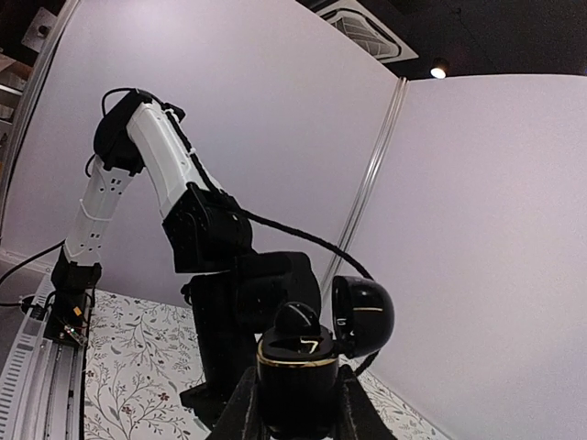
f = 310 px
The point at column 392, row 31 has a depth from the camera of 2479 millimeters.
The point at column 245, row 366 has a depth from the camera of 264 millimeters.
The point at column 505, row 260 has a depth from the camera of 608 millimeters.
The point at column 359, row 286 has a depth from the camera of 74 millimeters.
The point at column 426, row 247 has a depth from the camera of 805 millimeters.
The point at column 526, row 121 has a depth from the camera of 623 millimeters.
